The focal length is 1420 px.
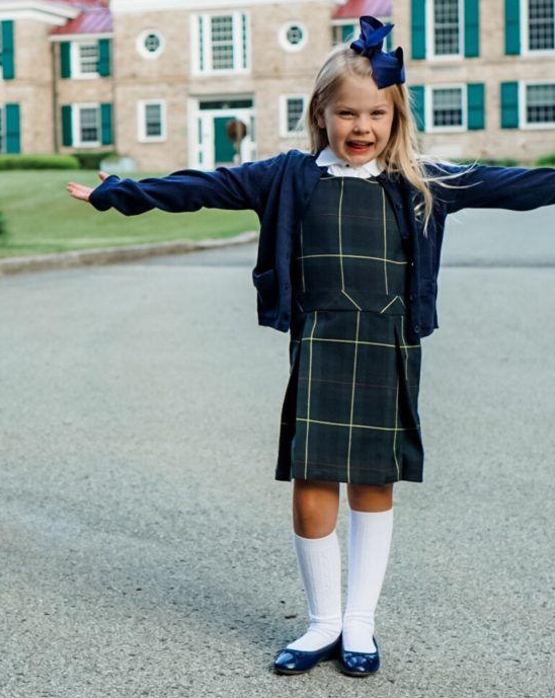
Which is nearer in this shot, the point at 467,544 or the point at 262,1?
the point at 467,544

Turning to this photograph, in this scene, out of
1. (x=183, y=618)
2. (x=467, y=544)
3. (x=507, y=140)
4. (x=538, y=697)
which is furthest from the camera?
(x=507, y=140)

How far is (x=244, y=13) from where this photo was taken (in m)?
45.7

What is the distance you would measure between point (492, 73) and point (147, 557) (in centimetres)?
3977

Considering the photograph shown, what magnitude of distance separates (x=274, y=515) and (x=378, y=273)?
190cm

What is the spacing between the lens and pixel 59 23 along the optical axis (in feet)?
162

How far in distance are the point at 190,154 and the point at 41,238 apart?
2569 cm

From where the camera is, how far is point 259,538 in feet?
16.2

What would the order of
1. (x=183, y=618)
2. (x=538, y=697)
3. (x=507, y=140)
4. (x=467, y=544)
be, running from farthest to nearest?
(x=507, y=140) > (x=467, y=544) > (x=183, y=618) > (x=538, y=697)

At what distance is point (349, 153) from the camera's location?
141 inches

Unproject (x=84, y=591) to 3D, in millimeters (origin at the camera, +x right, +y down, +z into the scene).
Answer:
(-579, 727, 4300)

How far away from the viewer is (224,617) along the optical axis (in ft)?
13.3

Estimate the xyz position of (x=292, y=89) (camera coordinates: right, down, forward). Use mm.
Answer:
(466, -8271, 44971)

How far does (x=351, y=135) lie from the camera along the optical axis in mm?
3544

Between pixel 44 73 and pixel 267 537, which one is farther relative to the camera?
pixel 44 73

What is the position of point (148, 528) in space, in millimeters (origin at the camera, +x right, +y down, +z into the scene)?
(-460, 639, 5088)

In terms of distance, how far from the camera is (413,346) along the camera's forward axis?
143 inches

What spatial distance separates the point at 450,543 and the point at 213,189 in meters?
1.80

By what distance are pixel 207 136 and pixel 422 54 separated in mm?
7817

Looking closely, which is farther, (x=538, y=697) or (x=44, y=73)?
(x=44, y=73)

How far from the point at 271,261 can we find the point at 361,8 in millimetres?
43485

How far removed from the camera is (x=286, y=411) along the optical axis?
3.66 m

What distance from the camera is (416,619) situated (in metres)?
4.03
